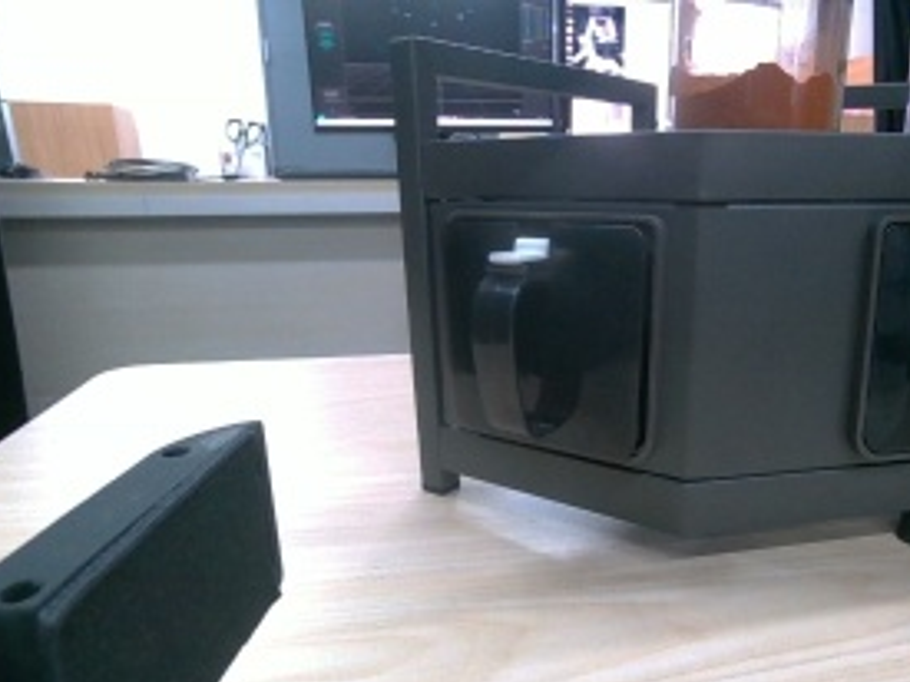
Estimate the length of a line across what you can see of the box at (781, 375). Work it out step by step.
Actual size: about 12.5 cm
Edge pixels: (762, 526), (812, 132)
Apparent size = sqrt((812 - 762)^2 + (526 - 132)^2) = 397 px
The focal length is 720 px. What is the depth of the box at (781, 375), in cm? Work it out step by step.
Depth = focal length * actual size / apparent size = 720 * 12.5 / 397 = 22.7 cm
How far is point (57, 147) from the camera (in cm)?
308.6
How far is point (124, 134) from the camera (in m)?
3.175
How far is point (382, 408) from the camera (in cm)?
42.3
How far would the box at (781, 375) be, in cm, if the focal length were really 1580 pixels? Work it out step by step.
Depth = focal length * actual size / apparent size = 1580 * 12.5 / 397 = 49.7 cm
